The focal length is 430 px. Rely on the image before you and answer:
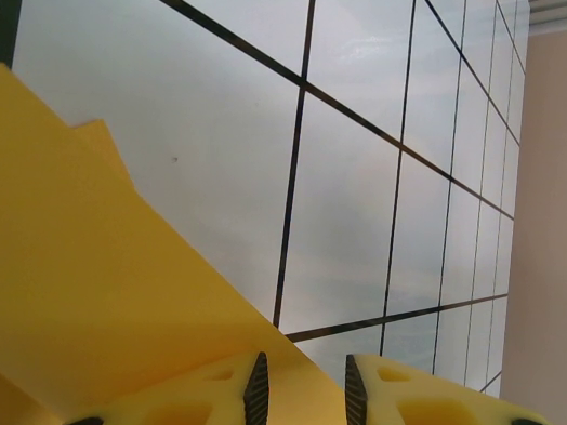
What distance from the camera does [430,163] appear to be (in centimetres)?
28.7

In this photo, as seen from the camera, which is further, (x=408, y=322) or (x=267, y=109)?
(x=408, y=322)

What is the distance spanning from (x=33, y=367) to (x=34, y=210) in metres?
0.030

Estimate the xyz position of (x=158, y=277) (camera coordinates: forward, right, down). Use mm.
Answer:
(92, -27, 14)

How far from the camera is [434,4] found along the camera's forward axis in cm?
28.2

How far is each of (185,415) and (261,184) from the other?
91 millimetres

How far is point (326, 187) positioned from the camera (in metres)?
0.186

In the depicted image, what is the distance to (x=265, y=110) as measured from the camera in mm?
152

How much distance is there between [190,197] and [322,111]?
79 millimetres

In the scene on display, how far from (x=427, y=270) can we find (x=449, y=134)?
10.6 centimetres

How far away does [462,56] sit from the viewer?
0.338 m

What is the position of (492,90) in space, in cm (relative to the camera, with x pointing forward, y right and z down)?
(42.5, 21.3, -12.4)

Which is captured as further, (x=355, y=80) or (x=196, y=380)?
(x=355, y=80)

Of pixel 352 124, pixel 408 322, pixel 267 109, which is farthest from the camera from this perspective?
pixel 408 322

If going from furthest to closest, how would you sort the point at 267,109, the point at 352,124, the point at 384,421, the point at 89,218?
1. the point at 352,124
2. the point at 267,109
3. the point at 89,218
4. the point at 384,421

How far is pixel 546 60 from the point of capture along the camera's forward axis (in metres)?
0.613

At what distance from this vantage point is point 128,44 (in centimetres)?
10.9

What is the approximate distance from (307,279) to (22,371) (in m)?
0.113

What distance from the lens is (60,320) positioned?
8.2 centimetres

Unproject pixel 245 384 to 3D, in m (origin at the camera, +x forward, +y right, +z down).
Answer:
(0.075, -0.007, 0.030)

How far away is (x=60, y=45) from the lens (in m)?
0.096

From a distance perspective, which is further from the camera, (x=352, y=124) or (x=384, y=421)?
(x=352, y=124)

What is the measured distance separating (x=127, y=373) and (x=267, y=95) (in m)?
0.101
